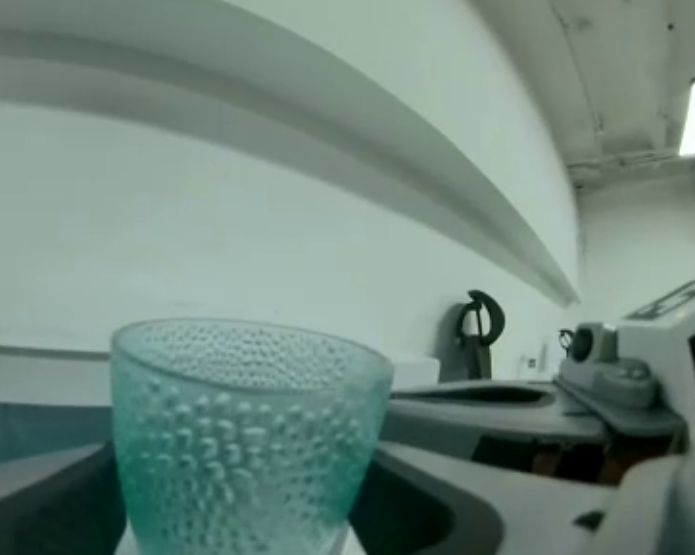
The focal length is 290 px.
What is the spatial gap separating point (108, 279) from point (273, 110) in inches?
17.86

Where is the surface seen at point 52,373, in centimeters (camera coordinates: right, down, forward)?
(-14.6, 4.9, 9.1)

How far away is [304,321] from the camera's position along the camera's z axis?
566mm

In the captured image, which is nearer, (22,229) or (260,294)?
(22,229)

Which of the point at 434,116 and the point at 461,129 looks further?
the point at 461,129

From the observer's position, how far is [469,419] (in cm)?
11.1

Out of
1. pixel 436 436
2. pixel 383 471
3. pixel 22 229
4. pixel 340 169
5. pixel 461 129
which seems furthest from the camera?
pixel 461 129

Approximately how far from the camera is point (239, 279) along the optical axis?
0.467 metres

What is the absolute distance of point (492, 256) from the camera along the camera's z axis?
4.380 ft

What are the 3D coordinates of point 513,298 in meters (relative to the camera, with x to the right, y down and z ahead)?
(0.902, 0.099, 1.586)

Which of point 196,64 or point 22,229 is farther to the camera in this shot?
point 196,64

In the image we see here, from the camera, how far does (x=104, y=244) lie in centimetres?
31.1

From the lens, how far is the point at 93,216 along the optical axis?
30.0 cm

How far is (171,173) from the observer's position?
39.0cm

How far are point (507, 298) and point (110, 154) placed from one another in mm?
1684

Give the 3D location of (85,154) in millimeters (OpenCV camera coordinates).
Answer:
(-360, -196, 291)

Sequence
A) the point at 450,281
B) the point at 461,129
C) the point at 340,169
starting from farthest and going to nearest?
the point at 450,281 → the point at 461,129 → the point at 340,169

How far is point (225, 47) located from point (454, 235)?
88.3 cm

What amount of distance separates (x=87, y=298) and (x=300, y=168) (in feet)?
1.520

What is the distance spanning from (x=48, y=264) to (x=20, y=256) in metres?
0.044

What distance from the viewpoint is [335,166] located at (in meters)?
0.648

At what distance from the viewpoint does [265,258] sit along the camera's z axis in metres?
0.508

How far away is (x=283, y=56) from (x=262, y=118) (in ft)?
0.407
